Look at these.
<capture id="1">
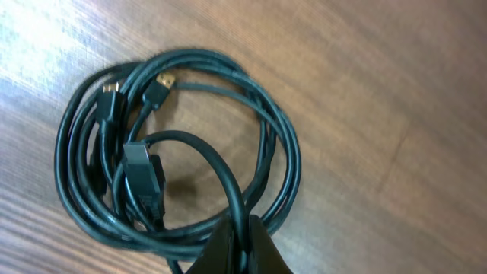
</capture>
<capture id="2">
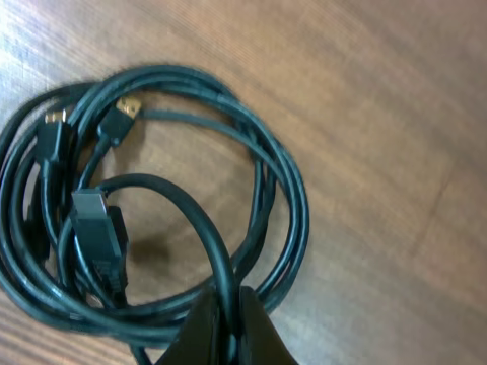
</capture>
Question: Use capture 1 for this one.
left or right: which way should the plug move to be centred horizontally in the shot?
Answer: right

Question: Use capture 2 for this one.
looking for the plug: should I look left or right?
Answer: left

